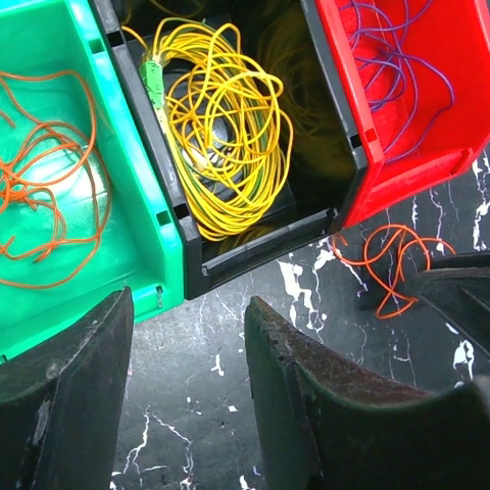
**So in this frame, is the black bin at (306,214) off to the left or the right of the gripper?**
right

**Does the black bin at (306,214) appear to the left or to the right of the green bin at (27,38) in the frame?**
right

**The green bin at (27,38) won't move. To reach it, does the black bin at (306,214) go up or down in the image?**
up

